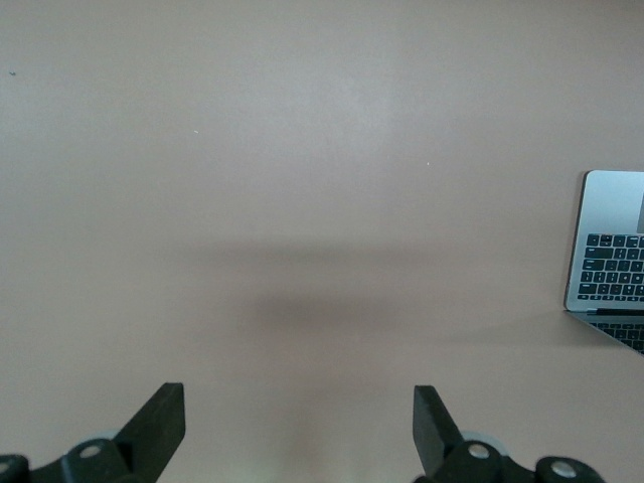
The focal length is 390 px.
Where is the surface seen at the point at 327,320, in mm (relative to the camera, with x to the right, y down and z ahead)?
(4, 114, 595)

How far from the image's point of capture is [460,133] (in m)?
0.541

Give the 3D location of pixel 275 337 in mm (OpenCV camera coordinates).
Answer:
(-77, 141, 601)

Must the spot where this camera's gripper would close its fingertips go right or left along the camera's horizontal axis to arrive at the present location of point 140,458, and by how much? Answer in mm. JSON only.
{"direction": "left", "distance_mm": 45}

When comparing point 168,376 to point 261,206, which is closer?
point 261,206

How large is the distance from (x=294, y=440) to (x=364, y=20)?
63.8 cm

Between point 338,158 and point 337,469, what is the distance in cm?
50.5

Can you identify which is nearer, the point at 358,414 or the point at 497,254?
the point at 497,254

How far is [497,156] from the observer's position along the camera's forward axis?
0.547m

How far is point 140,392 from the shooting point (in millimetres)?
621

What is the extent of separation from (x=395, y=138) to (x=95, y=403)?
0.625 meters

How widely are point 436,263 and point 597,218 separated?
239 mm

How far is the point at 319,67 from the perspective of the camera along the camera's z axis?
525 millimetres

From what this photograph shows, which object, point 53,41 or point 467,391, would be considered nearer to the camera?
point 53,41

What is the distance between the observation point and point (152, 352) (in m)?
0.607

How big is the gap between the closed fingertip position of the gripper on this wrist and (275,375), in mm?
477

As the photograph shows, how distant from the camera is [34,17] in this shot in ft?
1.684

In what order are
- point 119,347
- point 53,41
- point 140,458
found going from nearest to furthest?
point 140,458 → point 53,41 → point 119,347

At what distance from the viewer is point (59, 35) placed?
518 millimetres

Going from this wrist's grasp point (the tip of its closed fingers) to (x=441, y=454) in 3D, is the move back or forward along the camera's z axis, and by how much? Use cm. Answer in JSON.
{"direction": "back", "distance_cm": 4.9}

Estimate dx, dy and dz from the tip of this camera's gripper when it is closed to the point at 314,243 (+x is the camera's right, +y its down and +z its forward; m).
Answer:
(-0.005, -0.066, 0.408)

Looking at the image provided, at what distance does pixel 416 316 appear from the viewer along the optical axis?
1.948 ft

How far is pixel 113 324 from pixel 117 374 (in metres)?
0.085

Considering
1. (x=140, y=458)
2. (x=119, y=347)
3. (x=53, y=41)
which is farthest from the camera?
(x=119, y=347)

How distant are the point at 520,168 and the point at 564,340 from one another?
0.911 ft

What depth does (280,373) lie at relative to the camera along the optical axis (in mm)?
613

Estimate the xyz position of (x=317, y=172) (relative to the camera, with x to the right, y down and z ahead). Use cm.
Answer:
(-1.1, -10.4, 55.2)
